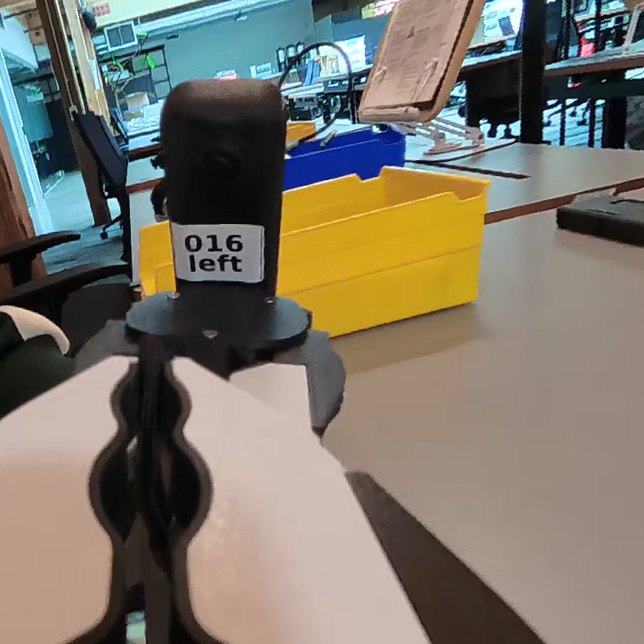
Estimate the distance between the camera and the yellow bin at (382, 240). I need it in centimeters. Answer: 56.8 cm
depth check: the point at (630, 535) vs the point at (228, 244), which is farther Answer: the point at (630, 535)
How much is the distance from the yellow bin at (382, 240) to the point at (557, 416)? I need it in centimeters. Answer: 20.6 cm
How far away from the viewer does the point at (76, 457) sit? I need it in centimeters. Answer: 9.0 cm
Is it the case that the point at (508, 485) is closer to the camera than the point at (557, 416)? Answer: yes
